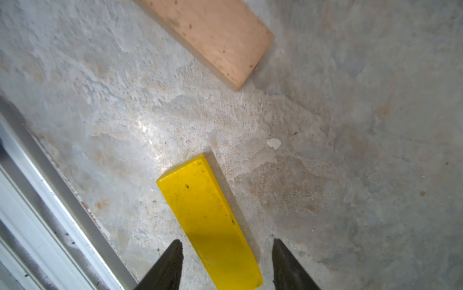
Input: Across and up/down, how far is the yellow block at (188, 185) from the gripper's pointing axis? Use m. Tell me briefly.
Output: Move 0.021 m to the left and 0.031 m up.
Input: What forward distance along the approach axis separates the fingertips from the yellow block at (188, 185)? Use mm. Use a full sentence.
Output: Counting only the direction the gripper points, the yellow block at (188, 185) is ahead of the jaw tips by 13 mm.
